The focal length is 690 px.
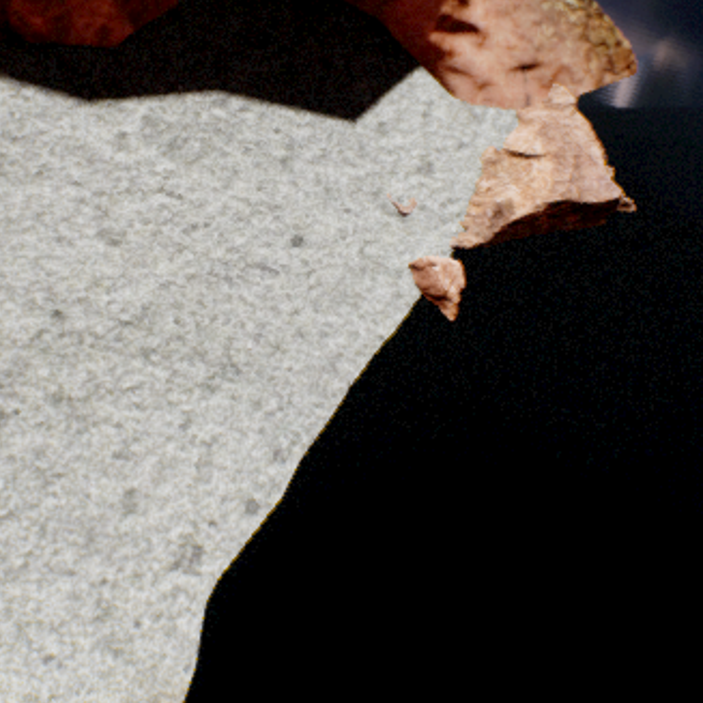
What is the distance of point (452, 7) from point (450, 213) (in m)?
3.52

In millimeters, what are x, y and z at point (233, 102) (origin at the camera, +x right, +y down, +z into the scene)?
(-1599, -3386, 8801)

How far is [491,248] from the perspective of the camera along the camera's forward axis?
31.3ft

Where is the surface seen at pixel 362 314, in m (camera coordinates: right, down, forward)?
(0.11, -0.51, 8.75)

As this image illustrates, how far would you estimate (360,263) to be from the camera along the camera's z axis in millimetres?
8952

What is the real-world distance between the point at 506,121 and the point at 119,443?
7.43 meters

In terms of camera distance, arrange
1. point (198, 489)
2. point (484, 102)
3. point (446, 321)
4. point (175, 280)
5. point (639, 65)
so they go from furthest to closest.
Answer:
point (639, 65) > point (484, 102) > point (446, 321) > point (175, 280) > point (198, 489)

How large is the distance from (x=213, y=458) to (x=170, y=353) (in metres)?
1.26

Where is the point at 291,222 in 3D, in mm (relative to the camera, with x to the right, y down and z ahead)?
(-795, -1701, 8740)

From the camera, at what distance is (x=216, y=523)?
7439mm

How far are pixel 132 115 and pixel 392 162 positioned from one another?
12.0ft

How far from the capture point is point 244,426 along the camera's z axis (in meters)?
7.84

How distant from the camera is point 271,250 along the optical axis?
8.55 m

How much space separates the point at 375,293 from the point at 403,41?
432 centimetres

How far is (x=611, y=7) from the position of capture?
12.3 m

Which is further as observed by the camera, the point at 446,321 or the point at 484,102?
the point at 484,102

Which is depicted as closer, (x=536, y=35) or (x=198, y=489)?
(x=198, y=489)

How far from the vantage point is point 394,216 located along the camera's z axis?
935cm

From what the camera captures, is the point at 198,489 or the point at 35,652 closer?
the point at 35,652

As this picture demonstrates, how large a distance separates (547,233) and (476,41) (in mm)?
3364

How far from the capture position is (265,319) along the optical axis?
8301 millimetres

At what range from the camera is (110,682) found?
6628 millimetres

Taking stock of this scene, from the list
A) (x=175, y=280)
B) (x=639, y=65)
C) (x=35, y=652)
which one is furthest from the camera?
(x=639, y=65)
